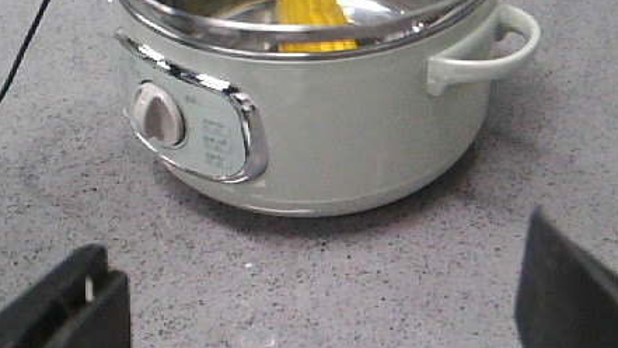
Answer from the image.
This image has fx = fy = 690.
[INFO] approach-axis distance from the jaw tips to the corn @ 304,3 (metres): 0.35
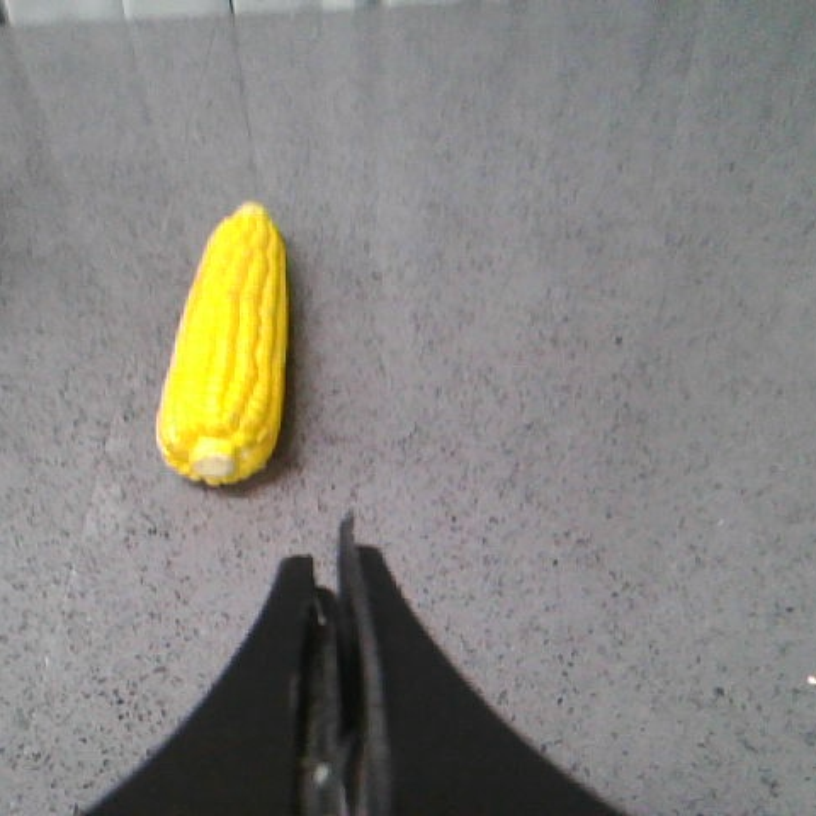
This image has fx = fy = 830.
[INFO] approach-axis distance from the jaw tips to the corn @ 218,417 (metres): 0.20
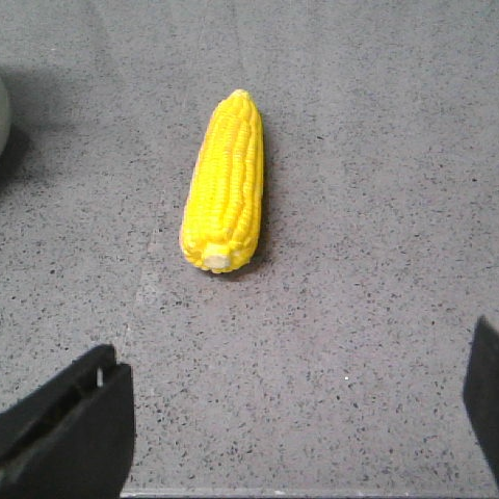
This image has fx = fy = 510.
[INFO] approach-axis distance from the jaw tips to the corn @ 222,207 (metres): 0.21
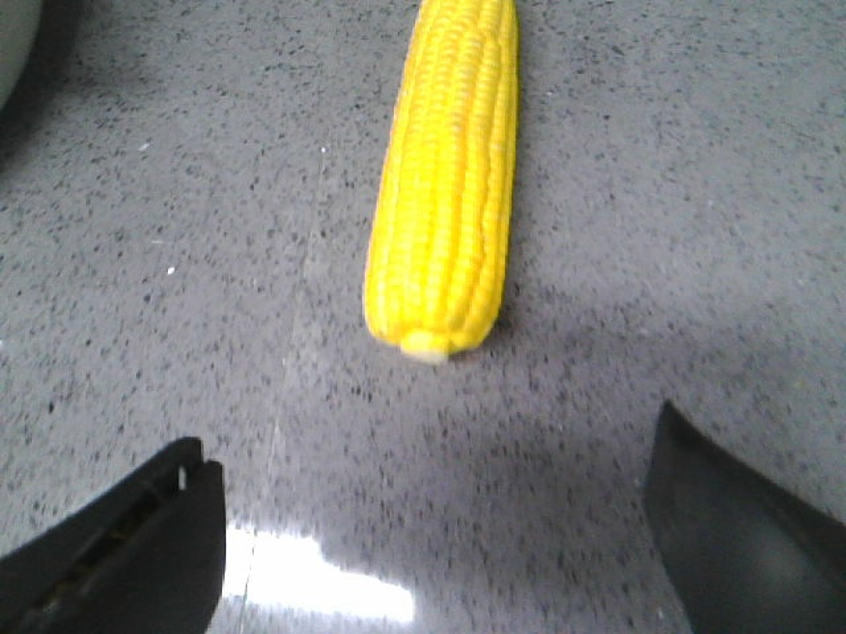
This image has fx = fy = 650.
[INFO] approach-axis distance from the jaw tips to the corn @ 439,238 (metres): 0.12
